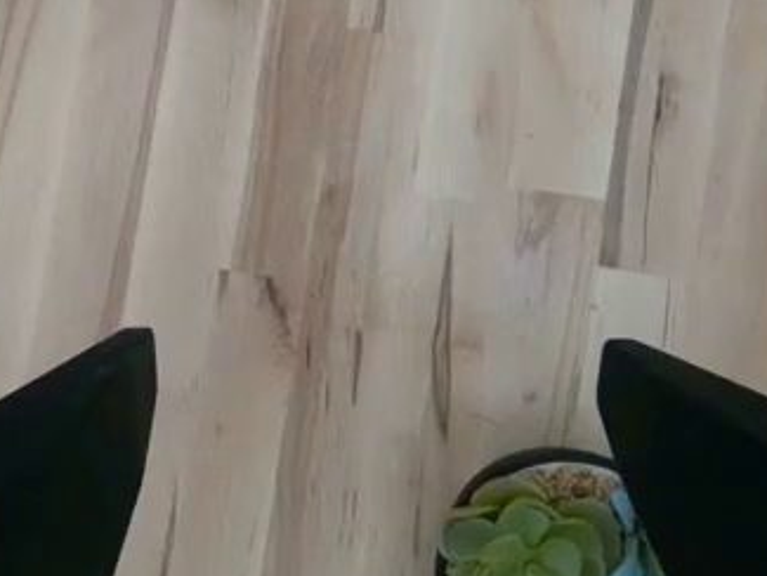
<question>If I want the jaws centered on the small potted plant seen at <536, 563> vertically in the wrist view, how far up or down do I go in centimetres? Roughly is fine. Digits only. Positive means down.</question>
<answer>15</answer>
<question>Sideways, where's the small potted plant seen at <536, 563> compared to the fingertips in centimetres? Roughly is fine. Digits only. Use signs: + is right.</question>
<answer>7</answer>
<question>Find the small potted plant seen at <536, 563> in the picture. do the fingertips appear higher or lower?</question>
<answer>higher</answer>
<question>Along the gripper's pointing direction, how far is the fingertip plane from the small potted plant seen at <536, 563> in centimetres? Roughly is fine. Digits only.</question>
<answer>12</answer>
